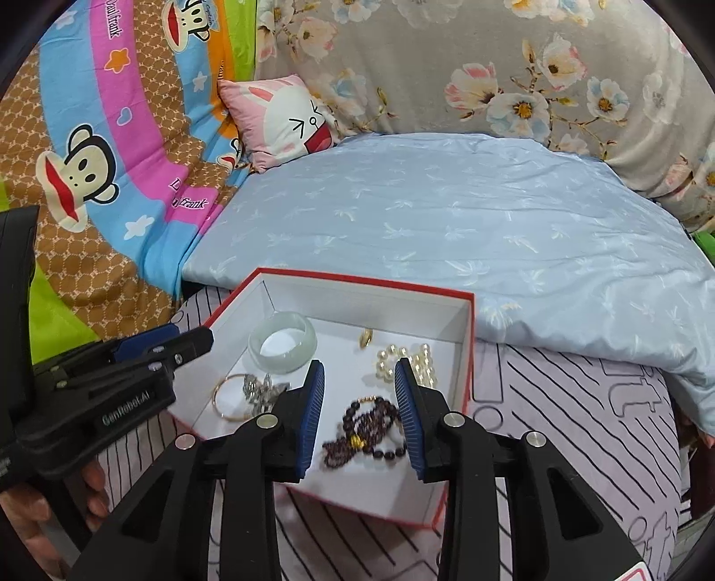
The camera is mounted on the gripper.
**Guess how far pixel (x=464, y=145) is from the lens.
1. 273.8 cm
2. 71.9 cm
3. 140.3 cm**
2. 71.9 cm

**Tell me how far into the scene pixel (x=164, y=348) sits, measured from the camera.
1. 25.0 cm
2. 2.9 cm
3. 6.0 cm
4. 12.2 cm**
4. 12.2 cm

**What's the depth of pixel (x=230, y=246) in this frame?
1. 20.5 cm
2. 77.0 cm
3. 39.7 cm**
3. 39.7 cm

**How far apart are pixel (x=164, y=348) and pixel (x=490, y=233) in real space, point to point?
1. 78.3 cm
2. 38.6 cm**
2. 38.6 cm

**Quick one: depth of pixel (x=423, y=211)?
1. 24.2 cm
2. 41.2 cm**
2. 41.2 cm

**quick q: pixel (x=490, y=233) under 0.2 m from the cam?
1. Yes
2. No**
2. No

